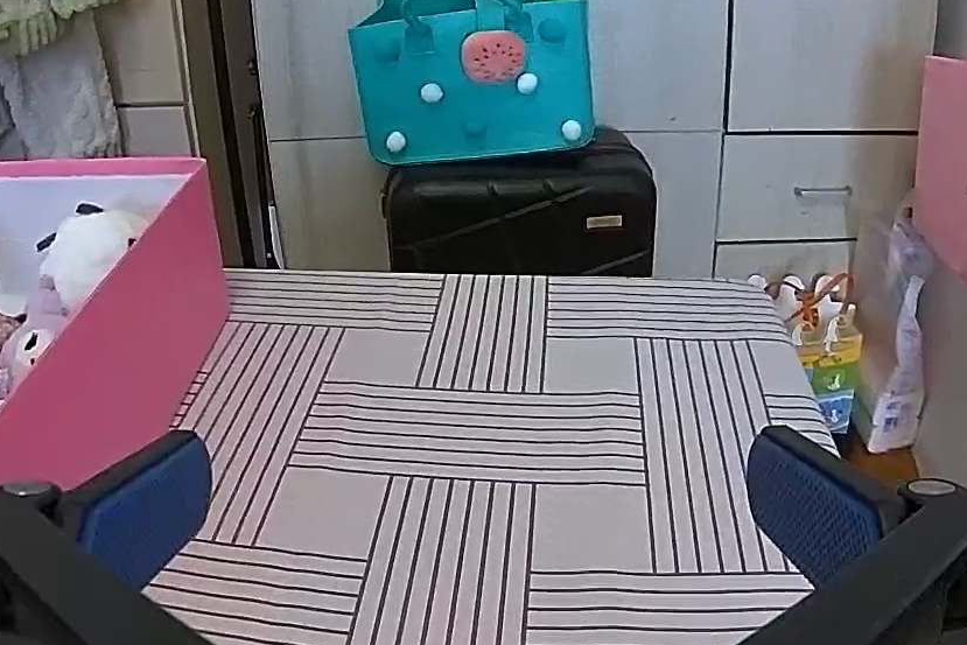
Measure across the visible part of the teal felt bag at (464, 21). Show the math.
Real span ≈ 29.8 cm
Edges: (349, 31), (586, 11)
Span in the image = sqrt((586 - 349)^2 + (31 - 11)^2) = 238 px
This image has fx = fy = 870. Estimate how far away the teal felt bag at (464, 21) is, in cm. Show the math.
Distance from the camera = focal length * real span / span in the image = 870 * 29.8 / 238 = 108.9 cm
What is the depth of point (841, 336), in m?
1.31
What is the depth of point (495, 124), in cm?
112.4
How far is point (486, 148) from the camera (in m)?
1.14
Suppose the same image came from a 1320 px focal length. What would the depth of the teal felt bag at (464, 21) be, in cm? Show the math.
Distance from the camera = focal length * real span / span in the image = 1320 * 29.8 / 238 = 165.3 cm
